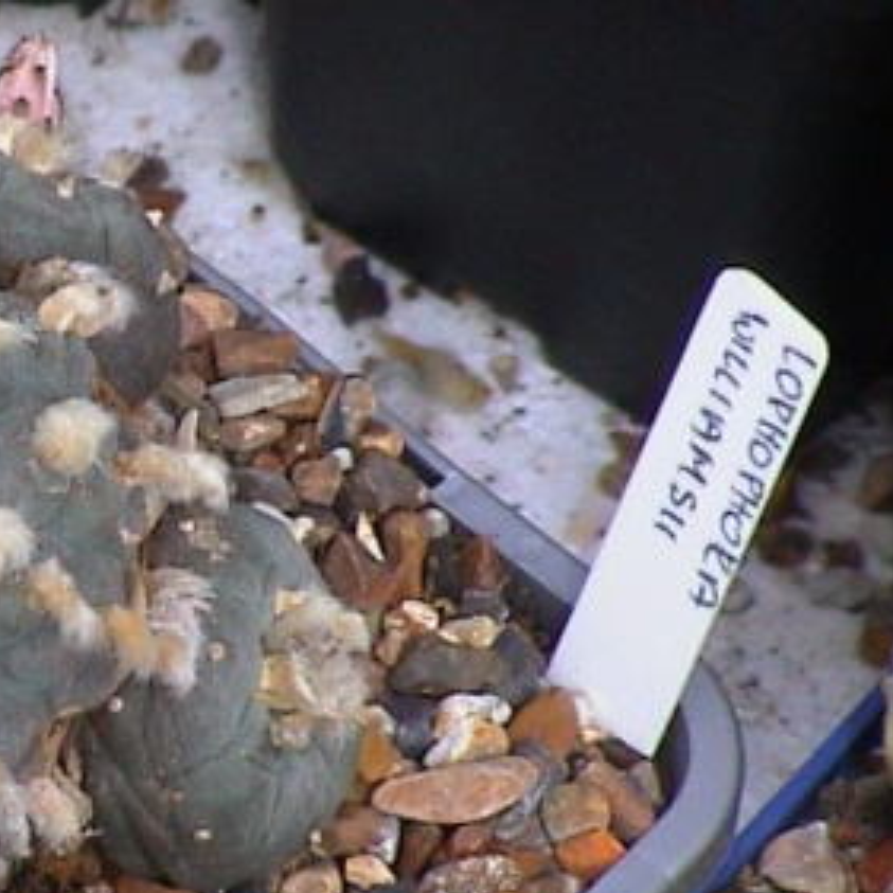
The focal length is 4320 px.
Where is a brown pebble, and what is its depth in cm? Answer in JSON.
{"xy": [459, 789], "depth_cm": 46.8}
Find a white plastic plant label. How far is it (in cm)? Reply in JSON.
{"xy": [691, 510], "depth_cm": 45.5}
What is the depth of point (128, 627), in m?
0.422
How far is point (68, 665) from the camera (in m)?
0.423
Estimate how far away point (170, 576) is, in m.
0.440
